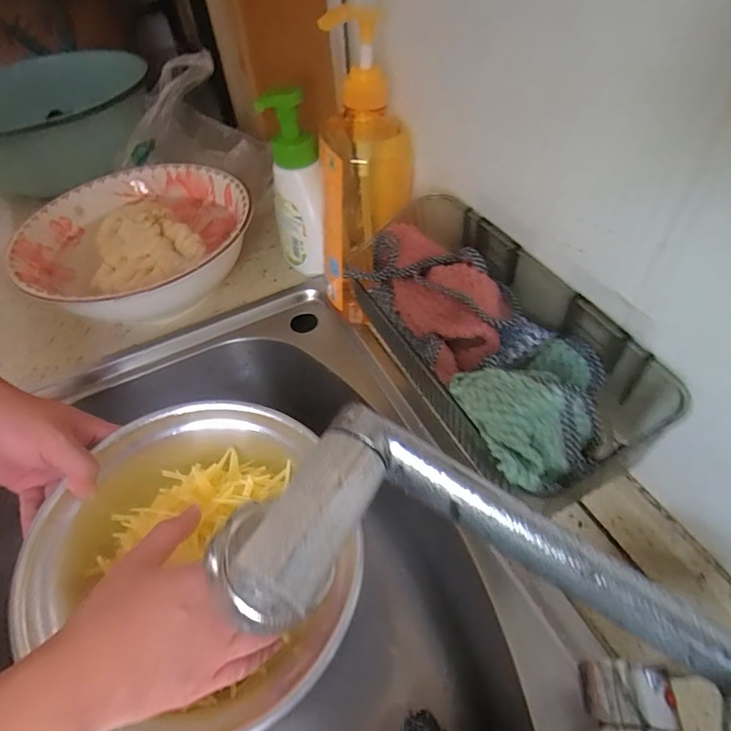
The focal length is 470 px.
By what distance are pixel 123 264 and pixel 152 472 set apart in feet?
0.761

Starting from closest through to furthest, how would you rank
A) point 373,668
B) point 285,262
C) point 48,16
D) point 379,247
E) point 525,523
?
point 525,523, point 379,247, point 373,668, point 285,262, point 48,16

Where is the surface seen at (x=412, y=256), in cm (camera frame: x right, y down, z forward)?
(3.7, -8.6, 36.9)

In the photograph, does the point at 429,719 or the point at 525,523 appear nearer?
the point at 525,523

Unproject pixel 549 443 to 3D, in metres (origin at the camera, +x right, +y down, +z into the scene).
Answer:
(0.098, 0.041, 0.247)

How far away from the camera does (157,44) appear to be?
1035 mm

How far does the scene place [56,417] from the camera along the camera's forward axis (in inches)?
14.88

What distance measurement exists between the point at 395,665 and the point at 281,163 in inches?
20.58

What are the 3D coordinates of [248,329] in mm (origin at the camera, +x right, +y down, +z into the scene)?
(-130, -40, 519)

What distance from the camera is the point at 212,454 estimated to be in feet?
1.483

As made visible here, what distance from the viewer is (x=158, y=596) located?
290mm

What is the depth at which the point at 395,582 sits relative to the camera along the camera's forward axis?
502mm

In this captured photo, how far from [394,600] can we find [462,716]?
4.55 inches

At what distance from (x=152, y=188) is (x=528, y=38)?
470mm

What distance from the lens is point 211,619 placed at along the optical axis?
30.1 cm

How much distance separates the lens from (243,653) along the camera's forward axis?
0.320 m

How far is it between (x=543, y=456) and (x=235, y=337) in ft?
1.189

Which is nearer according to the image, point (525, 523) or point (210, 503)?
point (525, 523)

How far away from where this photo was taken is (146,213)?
1.781 ft

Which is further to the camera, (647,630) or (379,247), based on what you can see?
(379,247)

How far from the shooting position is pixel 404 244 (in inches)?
14.49

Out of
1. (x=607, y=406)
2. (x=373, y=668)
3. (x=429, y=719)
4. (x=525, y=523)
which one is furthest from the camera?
(x=373, y=668)

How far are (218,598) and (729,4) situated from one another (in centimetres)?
55.1
